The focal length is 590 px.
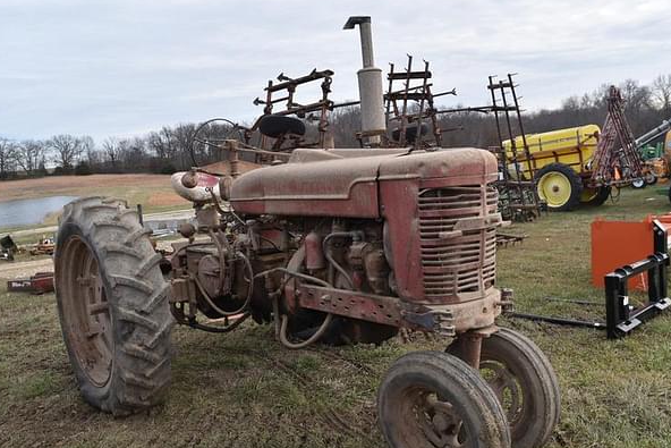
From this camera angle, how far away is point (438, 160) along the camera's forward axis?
2.45 m

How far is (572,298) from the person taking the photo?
18.3 feet

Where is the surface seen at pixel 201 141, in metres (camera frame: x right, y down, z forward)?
(-0.91, -0.56, 3.98)

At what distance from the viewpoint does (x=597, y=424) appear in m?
3.04

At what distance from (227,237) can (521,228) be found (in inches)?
344

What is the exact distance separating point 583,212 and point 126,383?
42.2ft

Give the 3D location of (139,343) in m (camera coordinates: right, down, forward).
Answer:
(-1.06, 0.64, 3.17)

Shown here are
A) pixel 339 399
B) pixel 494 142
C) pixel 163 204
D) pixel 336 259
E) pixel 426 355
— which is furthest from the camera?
pixel 163 204

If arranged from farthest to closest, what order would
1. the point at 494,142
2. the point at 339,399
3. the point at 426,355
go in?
1. the point at 494,142
2. the point at 339,399
3. the point at 426,355

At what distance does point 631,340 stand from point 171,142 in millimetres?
6821

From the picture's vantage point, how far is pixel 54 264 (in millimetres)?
4099

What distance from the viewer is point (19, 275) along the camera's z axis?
9.35m

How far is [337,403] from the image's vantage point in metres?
3.53

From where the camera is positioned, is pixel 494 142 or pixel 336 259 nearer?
pixel 336 259

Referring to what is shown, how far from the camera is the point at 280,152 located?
428 centimetres

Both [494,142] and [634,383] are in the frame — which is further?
[494,142]

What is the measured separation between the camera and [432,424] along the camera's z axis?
260 cm

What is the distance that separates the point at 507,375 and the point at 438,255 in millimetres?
852

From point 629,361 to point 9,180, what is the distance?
150ft

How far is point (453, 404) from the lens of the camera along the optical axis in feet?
7.65

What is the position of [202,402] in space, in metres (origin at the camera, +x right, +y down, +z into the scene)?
(-0.83, 1.10, 3.63)

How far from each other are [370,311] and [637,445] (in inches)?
56.6

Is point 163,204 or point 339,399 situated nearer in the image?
point 339,399
